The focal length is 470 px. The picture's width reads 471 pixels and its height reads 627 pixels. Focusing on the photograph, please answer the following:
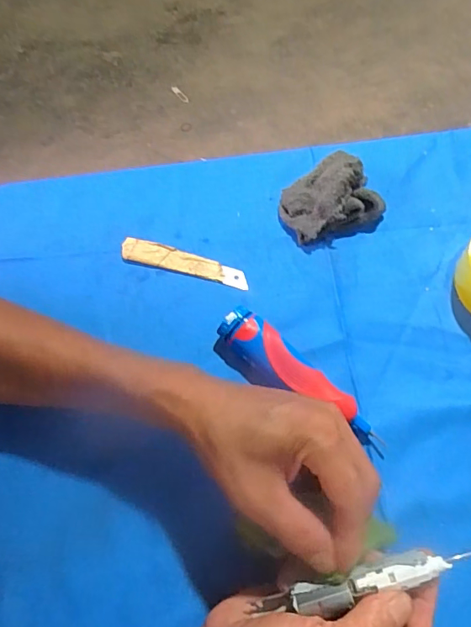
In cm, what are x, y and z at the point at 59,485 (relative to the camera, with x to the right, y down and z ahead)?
(-13.2, 12.9, 35.3)

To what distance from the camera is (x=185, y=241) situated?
1.474 ft

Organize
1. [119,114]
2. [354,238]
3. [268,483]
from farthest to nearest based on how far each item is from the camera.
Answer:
[119,114], [354,238], [268,483]

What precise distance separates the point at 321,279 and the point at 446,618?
0.904 feet

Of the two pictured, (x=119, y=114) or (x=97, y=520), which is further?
(x=119, y=114)

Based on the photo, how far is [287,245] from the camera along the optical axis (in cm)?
45.2

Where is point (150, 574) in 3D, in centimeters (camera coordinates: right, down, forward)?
(-6.0, 18.4, 33.0)

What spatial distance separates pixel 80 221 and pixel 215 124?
103.5 cm

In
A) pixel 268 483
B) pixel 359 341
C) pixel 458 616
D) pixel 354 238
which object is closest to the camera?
pixel 268 483

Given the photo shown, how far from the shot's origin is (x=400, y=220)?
0.467 meters

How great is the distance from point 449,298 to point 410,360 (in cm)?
7.5

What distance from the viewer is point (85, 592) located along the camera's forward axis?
32.6 centimetres

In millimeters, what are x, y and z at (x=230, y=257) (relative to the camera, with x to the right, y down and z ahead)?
(-4, -54, 450)

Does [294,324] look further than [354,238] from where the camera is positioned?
No

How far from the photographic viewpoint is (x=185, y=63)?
1463 mm

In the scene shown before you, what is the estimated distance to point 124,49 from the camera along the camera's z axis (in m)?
1.503

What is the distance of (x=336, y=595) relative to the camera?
273 mm

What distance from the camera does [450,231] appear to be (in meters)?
0.462

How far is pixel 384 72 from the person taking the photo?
1.454m

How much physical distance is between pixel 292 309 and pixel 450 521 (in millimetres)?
208

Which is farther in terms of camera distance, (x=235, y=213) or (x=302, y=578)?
(x=235, y=213)

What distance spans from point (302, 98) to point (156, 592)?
4.668 feet

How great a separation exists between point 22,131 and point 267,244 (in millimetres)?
1185
